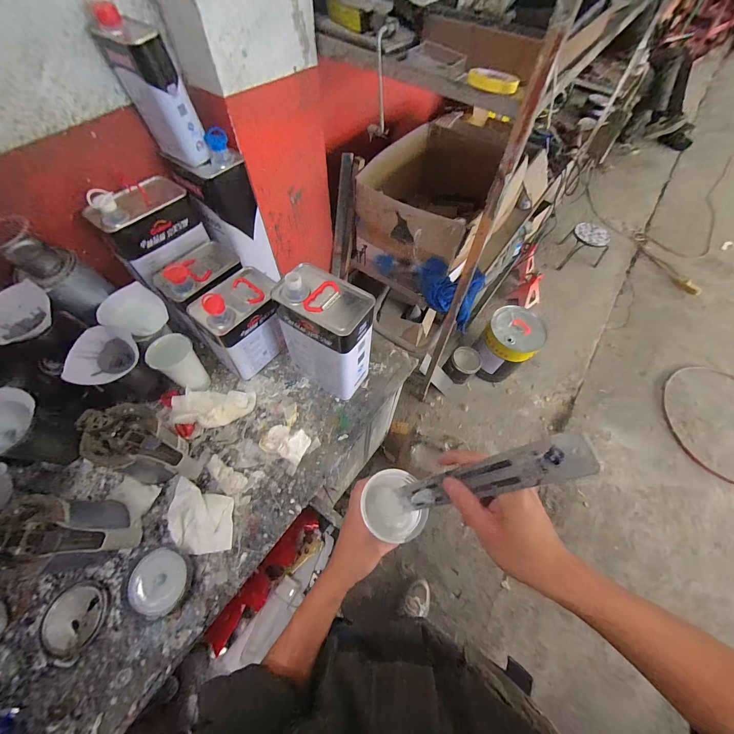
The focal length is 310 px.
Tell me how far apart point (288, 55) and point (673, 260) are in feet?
8.378

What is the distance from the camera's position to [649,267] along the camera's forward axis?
6.694 ft

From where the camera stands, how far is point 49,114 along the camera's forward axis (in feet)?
1.622

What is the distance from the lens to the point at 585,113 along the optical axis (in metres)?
1.694

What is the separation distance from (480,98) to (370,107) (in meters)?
0.413

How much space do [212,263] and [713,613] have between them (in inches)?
84.90

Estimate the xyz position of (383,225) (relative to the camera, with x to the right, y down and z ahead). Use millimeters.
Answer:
(49, -419, 914)

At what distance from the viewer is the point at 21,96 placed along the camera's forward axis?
0.460 m

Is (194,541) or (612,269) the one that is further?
(612,269)

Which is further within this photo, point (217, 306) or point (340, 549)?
point (217, 306)

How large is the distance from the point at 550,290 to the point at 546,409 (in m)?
0.810

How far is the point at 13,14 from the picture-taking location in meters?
0.420

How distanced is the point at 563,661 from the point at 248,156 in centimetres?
189.9

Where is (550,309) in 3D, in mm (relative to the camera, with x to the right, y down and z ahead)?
(1104, -344, 1856)

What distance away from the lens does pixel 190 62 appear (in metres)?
0.585

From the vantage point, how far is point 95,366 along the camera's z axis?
0.583 m

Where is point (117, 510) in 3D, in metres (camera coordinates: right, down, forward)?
(-0.466, 0.268, 0.574)

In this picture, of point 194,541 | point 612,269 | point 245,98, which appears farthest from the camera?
point 612,269

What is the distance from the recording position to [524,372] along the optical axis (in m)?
1.659

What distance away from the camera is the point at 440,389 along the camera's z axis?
1.603 metres

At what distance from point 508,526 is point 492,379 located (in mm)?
1463

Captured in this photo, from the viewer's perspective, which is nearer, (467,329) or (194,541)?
(194,541)

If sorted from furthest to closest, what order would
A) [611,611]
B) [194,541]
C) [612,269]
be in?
[612,269]
[194,541]
[611,611]
